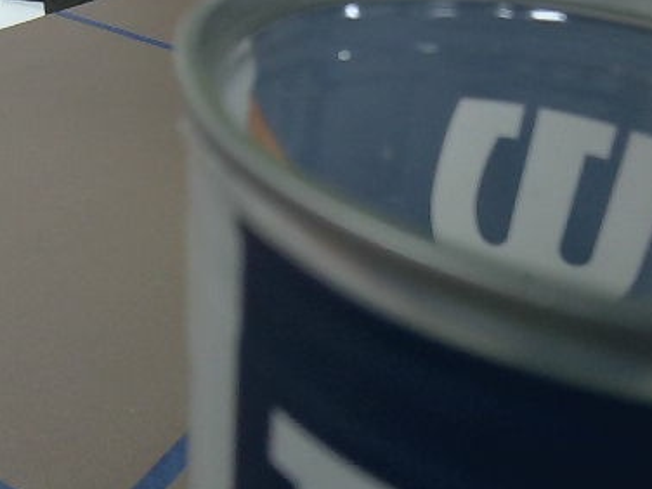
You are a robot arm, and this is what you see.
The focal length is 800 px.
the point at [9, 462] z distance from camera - 12 inches
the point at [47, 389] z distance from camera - 13 inches
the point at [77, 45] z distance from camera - 25 inches
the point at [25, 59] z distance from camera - 24 inches
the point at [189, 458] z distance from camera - 11 inches
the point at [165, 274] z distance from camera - 16 inches
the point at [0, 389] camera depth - 13 inches
